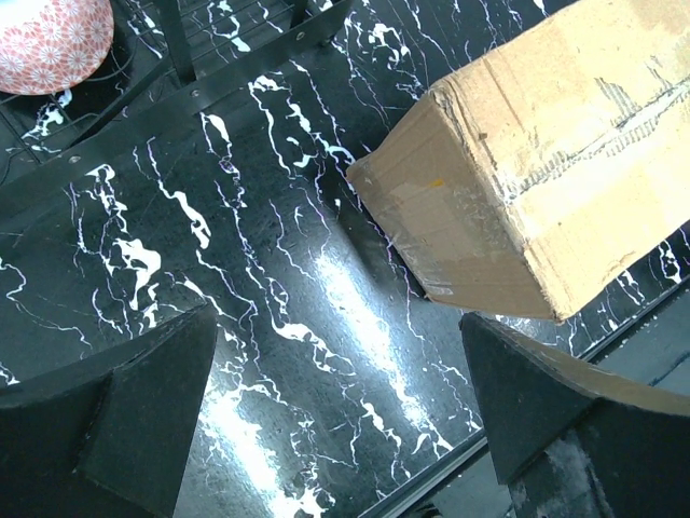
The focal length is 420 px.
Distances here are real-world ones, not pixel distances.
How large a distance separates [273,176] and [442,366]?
0.24 m

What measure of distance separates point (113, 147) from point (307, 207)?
159mm

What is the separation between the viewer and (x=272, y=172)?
1.222 feet

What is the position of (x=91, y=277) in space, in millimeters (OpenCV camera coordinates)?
(-204, 12, 333)

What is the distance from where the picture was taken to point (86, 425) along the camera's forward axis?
0.240ft

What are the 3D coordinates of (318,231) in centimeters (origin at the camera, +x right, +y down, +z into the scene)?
(-2.5, -2.8, 38.0)

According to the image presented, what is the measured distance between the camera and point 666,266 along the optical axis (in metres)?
0.47

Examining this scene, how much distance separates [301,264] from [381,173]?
0.376 ft

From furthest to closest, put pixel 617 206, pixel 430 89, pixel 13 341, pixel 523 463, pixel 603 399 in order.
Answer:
pixel 13 341, pixel 617 206, pixel 430 89, pixel 523 463, pixel 603 399

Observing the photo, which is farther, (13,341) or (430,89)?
(13,341)

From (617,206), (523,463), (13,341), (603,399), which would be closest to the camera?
(603,399)

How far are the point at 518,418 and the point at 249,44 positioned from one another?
379mm

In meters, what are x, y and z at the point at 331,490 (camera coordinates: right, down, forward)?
(-0.013, 0.201, 0.370)

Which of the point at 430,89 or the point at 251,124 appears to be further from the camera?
the point at 251,124

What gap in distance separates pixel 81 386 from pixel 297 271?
0.30 metres

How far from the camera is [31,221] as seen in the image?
32.5cm

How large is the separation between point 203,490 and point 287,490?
0.229 ft

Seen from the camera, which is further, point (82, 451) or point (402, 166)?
point (402, 166)

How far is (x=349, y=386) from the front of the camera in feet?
1.24

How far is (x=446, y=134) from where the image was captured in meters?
0.22

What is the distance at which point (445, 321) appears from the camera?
0.41 meters

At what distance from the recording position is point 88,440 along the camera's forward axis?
7.4 centimetres

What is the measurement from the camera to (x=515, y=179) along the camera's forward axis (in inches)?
8.76
